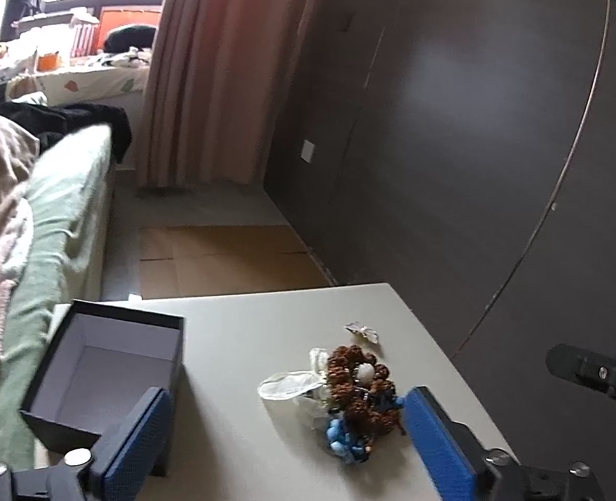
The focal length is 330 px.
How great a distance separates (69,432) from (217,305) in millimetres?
216

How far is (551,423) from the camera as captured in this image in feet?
1.473

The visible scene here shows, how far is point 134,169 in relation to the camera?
4.695ft

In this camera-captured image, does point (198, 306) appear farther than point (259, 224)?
No

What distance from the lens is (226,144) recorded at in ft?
5.017

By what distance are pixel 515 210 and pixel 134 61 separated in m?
1.587

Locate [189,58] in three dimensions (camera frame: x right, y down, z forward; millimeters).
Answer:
(-492, -872, 1186)

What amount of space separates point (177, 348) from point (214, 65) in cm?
144.4

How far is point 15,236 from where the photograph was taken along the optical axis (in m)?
0.318

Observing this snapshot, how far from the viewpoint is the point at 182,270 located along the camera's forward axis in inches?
41.23

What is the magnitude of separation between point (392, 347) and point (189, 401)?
22.8cm

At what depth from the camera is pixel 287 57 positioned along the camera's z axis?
1.377 metres

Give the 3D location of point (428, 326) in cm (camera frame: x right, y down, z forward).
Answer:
(31.9, 19.1, 79.5)

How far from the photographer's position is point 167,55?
3.687ft

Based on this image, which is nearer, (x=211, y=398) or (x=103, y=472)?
(x=103, y=472)

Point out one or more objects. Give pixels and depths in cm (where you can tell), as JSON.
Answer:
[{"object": "dark wardrobe wall", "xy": [468, 144], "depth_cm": 68.7}, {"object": "clear plastic bag", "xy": [289, 384]}, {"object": "bed", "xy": [68, 228], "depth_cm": 42.4}, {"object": "open dark box", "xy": [107, 376], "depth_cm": 22.0}, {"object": "brown bead bracelet", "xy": [361, 386]}]

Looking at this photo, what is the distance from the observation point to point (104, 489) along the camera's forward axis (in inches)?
1.85

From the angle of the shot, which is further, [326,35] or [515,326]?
[326,35]
